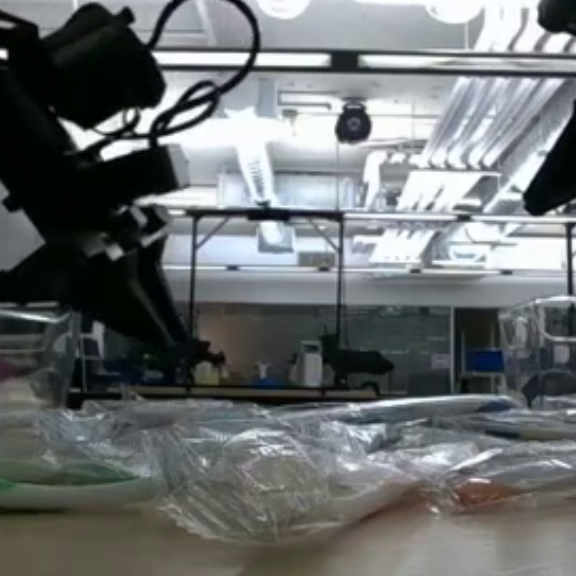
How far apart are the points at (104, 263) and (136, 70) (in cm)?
14.4
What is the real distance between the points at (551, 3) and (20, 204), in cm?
34.9
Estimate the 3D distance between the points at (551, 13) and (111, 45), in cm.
28.4
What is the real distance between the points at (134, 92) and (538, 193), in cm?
28.7
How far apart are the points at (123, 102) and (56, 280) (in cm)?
15.9
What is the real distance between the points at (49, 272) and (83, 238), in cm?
2.7
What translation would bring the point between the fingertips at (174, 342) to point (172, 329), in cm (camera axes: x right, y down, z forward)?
-0.4, -0.9, 1.4
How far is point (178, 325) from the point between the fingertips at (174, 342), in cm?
1.7
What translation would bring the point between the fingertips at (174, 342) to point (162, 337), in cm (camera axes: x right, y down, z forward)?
-0.4, -0.4, -2.3
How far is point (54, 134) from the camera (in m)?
0.456
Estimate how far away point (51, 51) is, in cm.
47.1
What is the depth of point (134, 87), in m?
0.485
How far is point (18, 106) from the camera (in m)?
0.446
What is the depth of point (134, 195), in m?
0.450
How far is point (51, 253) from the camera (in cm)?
39.3
